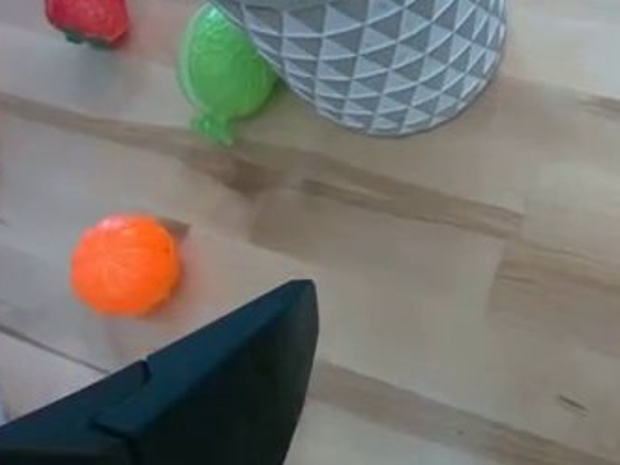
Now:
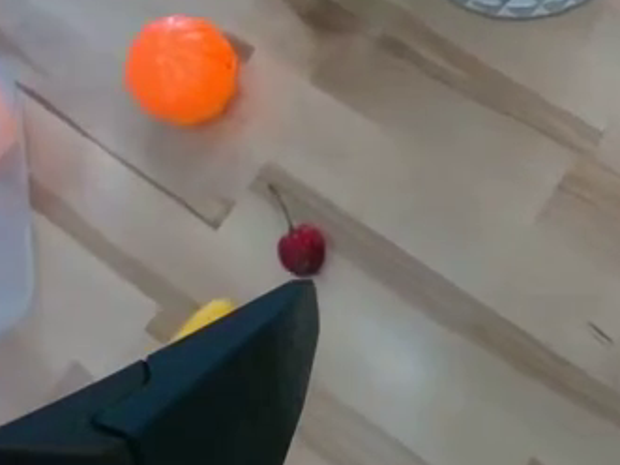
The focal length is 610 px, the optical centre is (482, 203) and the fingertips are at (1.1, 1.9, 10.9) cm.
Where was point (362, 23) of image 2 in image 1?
[282, 175]
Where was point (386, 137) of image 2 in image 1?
[327, 273]
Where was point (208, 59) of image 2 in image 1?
[146, 248]
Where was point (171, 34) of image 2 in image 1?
[108, 235]
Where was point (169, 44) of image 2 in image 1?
[107, 244]
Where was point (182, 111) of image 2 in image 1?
[132, 303]
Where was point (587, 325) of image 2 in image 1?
[557, 399]
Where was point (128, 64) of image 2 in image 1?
[73, 273]
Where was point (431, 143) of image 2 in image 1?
[369, 267]
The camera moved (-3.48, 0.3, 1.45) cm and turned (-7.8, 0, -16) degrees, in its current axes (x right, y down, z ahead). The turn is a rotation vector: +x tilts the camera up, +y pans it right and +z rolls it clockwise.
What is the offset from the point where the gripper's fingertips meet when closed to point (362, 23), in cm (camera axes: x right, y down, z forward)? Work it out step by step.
In image 1: (282, 175)
Lens distortion: small
Corrected for the turn = (282, 175) rotated by (7.8, 0, 16) degrees = (305, 36)
Shift in x = 305 - 362 = -57 px
Pixels from centre = 305 - 482 = -177 px
Depth = (focal length · move right - pixels from centre · move ahead) / shift = (610 · (-3.48) - (-177) · 1.45) / (-57) = (-2122.8 - (-256.65)) / (-57) = -1866.15 / (-57) = 32.7 cm
Right of the camera = (x - centre x) · depth / focal length = (362 - 482) · 32.7 / 610 = -6.4 cm
Down from the camera = (y - centre y) · depth / focal length = (23 - 203) · 32.7 / 610 = -9.6 cm
Offset = (right, down, depth) - fingertips = (-6.4, -9.6, 32.7) - (1.1, 1.9, 10.9) = (-7.5, -11.5, 21.8) cm
Between the fingers? no
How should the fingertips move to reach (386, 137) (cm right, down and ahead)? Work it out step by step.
In image 1: (327, 273)
Lens distortion: small
Corrected for the turn = (327, 273) rotated by (7.8, 0, 16) degrees = (325, 145)
Shift in x = 325 - 386 = -61 px
Pixels from centre = 325 - 482 = -157 px
Depth = (focal length · move right - pixels from centre · move ahead) / shift = (610 · (-3.48) - (-157) · 1.45) / (-61) = (-2122.8 - (-227.65)) / (-61) = -1895.15 / (-61) = 31.1 cm
Right of the camera = (x - centre x) · depth / focal length = (386 - 482) · 31.1 / 610 = -4.9 cm
Down from the camera = (y - centre y) · depth / focal length = (137 - 203) · 31.1 / 610 = -3.4 cm
Offset = (right, down, depth) - fingertips = (-4.9, -3.4, 31.1) - (1.1, 1.9, 10.9) = (-6.0, -5.3, 20.2) cm
Between the fingers? no
